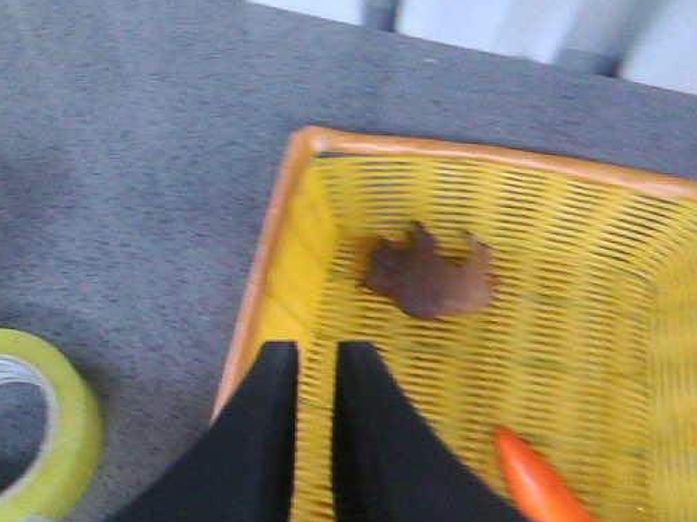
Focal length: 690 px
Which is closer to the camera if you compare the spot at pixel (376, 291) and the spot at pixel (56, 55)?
The spot at pixel (376, 291).
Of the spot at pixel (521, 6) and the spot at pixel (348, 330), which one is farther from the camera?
The spot at pixel (521, 6).
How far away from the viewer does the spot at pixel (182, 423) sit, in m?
0.419 metres.
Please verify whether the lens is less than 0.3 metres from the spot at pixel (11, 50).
No.
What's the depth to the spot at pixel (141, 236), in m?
0.465 metres.
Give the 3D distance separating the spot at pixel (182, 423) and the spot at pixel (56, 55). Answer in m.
0.304 metres.
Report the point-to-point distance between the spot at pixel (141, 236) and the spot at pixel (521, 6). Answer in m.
0.321 metres.
